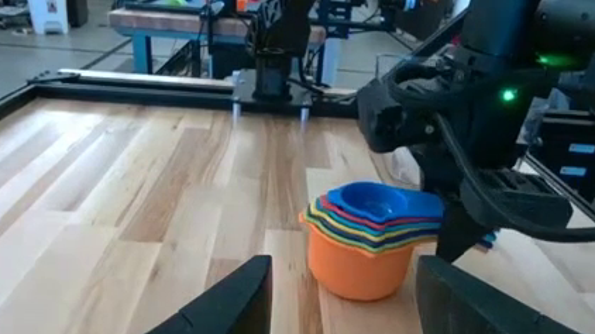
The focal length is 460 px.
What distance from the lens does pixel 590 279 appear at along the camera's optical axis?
1.284 feet

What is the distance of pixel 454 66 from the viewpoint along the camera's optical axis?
29.2 cm

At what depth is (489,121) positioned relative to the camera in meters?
0.279

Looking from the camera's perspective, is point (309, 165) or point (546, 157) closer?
point (309, 165)

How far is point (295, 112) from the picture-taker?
0.744m

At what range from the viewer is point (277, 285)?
1.167 feet

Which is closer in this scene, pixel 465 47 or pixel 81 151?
pixel 465 47

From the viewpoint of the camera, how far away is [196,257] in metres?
0.383

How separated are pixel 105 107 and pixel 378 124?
21.67 inches

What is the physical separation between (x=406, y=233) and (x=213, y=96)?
20.24 inches

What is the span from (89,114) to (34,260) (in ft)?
1.184

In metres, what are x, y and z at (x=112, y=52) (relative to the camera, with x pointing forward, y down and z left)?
(4.072, -0.987, 1.610)

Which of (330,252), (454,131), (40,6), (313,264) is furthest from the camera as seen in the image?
(40,6)

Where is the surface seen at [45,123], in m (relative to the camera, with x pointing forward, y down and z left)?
(0.635, -0.059, 0.344)

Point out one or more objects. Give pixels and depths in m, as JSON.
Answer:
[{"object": "measuring cups", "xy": [370, 240], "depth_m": 0.313}]

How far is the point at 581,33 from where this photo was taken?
22.7cm

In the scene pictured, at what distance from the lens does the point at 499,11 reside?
0.865ft

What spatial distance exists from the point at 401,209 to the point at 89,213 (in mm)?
290
